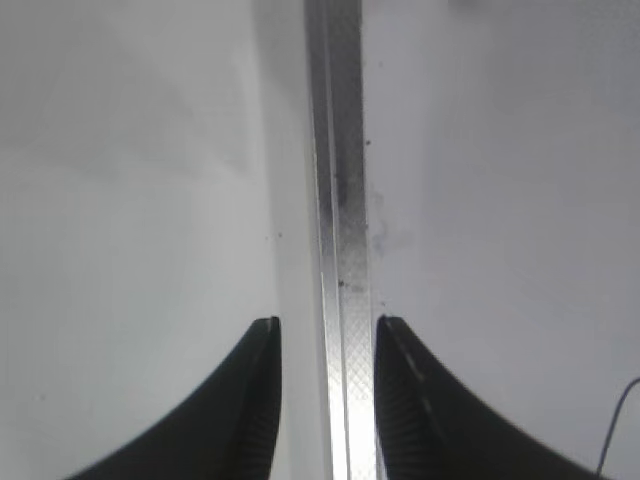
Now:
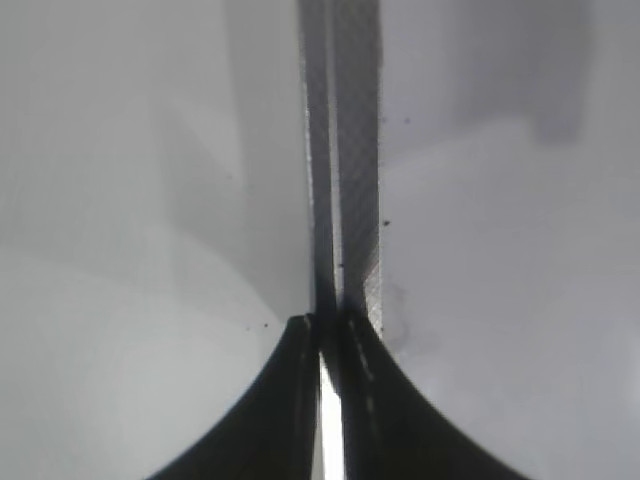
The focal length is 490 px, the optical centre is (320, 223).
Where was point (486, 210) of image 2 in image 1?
[444, 160]
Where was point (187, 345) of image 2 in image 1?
[221, 264]
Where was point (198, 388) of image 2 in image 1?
[228, 299]
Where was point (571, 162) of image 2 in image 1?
[505, 124]
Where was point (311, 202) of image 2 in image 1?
[315, 152]
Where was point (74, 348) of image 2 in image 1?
[136, 264]
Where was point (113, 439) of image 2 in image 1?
[161, 341]
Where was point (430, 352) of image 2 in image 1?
[405, 272]
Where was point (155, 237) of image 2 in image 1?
[200, 178]
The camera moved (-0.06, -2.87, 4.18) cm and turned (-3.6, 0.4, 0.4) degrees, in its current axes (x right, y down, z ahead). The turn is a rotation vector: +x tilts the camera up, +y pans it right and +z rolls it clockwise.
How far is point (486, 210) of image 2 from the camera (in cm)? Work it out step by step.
In image 1: (444, 160)
Lens distortion: small
Without the rotation = (444, 160) rotated by (3.6, -0.4, -0.4) degrees = (441, 128)
Disparity in y = 128 - 210 = -82 px
Pixels from centre = 128 - 223 = -95 px
Depth = (focal length · move down - pixels from centre · move ahead) / disparity = (490 · (-2.87) - (-95) · 4.18) / (-82) = (-1406.3 - (-397.1)) / (-82) = -1009.2 / (-82) = 12.3 cm
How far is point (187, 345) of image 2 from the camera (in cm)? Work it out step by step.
In image 1: (221, 264)
Lens distortion: small
Without the rotation = (221, 264) rotated by (3.6, -0.4, -0.4) degrees = (218, 234)
Disparity in y = 234 - 345 = -111 px
Pixels from centre = 234 - 223 = 11 px
Depth = (focal length · move down - pixels from centre · move ahead) / disparity = (490 · (-2.87) - 11 · 4.18) / (-111) = (-1406.3 - 45.98) / (-111) = -1452.28 / (-111) = 13.1 cm
